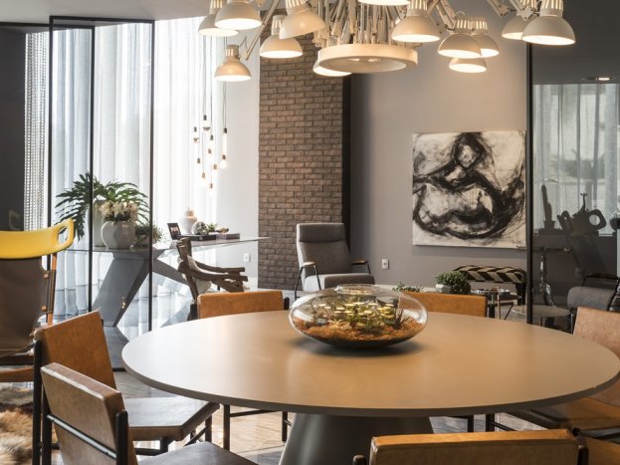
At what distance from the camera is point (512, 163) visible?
799 centimetres

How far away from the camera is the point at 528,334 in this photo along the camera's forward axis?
8.30ft

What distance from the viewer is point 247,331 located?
8.30 ft

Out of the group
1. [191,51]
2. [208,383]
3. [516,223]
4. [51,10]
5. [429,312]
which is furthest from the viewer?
[191,51]

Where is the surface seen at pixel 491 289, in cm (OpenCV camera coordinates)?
(155, 49, 636)

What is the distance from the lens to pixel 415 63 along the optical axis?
2511mm

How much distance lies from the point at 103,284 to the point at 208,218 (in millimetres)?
5080

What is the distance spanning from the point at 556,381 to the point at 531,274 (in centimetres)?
268

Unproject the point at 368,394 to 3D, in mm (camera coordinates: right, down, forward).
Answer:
(134, 371, 1701)

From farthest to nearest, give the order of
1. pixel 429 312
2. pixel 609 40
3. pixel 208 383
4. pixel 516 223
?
1. pixel 516 223
2. pixel 609 40
3. pixel 429 312
4. pixel 208 383

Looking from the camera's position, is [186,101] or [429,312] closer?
[429,312]

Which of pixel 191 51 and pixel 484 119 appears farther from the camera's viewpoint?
pixel 191 51

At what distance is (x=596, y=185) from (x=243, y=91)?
638 cm

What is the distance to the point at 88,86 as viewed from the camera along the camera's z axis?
4956mm

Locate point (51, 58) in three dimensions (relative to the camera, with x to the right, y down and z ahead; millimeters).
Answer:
(-1737, -1169, 5005)

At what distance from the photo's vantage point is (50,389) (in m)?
1.75

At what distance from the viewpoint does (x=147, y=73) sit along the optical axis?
504 centimetres

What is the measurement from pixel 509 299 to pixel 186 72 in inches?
223

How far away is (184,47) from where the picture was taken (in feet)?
32.3

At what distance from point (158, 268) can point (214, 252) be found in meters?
3.22

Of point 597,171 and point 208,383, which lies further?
point 597,171

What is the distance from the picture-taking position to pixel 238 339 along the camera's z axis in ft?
7.80

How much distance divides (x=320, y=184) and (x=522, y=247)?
7.99ft
